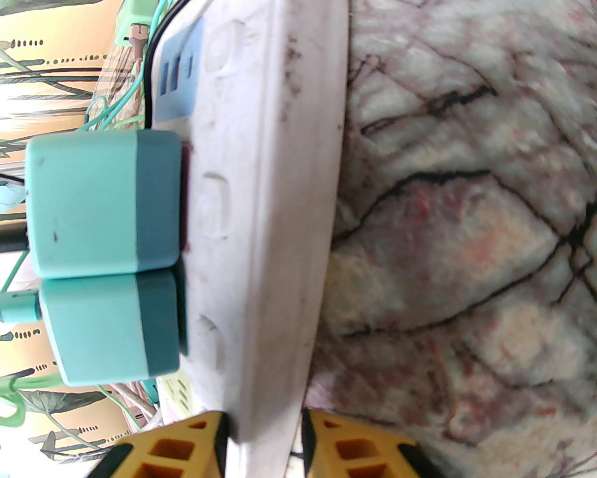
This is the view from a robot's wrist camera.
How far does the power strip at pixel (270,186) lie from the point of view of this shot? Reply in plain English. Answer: Looks like 2.6 in.
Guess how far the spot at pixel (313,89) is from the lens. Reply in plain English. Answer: Its depth is about 2.6 in.
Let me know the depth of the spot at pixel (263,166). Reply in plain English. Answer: Estimated at 2.6 in.
